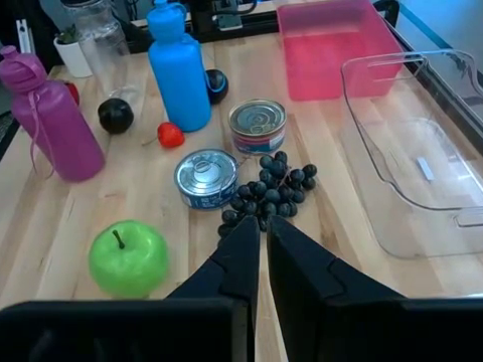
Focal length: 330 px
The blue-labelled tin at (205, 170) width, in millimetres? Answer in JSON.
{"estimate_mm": 80}

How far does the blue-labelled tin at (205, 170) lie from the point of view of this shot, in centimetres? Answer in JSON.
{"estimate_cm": 43.5}

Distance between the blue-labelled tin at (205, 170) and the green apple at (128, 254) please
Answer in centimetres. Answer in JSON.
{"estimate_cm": 15.6}

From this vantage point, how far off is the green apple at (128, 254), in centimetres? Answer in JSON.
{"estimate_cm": 32.2}

